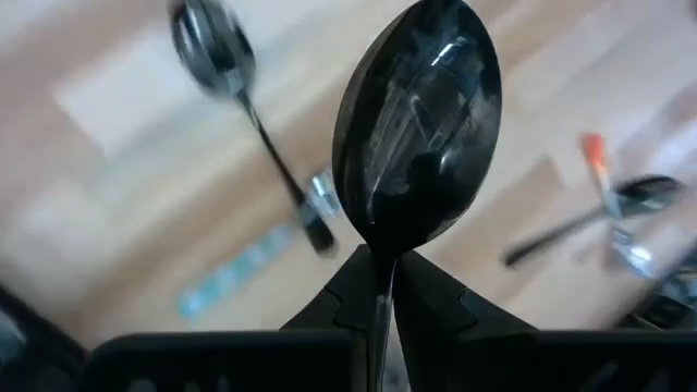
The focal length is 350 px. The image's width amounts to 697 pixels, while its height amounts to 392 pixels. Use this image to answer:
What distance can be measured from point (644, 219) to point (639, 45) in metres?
0.187

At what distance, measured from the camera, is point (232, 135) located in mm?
255

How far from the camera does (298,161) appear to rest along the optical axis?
0.273 m

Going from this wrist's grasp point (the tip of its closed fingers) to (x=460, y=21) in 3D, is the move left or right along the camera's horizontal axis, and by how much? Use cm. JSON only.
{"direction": "right", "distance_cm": 1.7}

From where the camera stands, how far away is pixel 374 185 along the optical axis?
0.091 metres

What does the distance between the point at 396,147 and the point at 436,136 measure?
0.010 metres

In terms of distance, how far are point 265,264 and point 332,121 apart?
0.408ft

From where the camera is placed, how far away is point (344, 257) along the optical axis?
299 mm

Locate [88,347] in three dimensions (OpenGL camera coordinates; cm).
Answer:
(-19.2, -10.8, -25.5)

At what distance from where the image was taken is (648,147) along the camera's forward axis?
1.227ft

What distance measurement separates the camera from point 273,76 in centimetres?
25.6

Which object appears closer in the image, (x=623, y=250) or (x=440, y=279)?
(x=440, y=279)

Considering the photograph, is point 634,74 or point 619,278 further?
point 619,278

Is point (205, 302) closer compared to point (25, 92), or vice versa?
point (25, 92)

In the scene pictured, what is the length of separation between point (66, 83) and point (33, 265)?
0.123 m

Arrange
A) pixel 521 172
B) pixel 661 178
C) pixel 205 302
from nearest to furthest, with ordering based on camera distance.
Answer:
pixel 205 302 → pixel 521 172 → pixel 661 178

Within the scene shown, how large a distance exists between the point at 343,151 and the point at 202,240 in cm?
20.6

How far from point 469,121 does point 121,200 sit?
0.245 m

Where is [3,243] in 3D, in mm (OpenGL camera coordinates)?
(-227, -28, -228)

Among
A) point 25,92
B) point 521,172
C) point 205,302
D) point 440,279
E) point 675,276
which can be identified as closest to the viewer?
point 440,279

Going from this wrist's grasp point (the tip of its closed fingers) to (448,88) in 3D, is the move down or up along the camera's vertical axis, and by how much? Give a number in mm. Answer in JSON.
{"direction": "up", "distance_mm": 47}

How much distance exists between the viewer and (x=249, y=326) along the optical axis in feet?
0.941

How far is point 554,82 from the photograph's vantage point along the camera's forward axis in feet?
1.067

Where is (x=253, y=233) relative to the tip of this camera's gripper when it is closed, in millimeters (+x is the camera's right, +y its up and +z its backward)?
(-87, -7, -164)

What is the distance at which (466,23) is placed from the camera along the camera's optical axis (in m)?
0.088

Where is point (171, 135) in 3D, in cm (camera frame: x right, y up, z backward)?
(-12.5, 4.5, -24.4)

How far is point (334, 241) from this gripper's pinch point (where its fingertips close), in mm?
186
